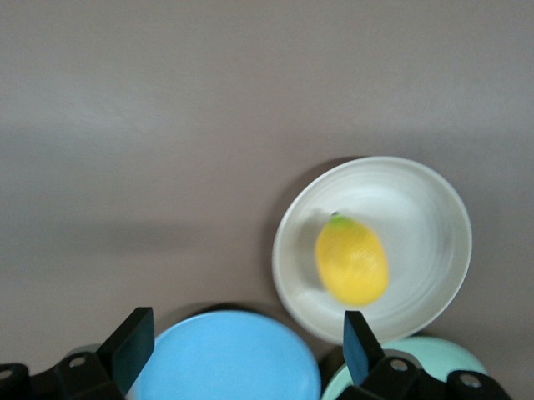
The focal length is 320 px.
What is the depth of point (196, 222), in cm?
33.1
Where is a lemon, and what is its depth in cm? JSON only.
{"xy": [352, 260], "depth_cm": 28.1}
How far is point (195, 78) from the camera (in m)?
0.301
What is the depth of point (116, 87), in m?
0.299
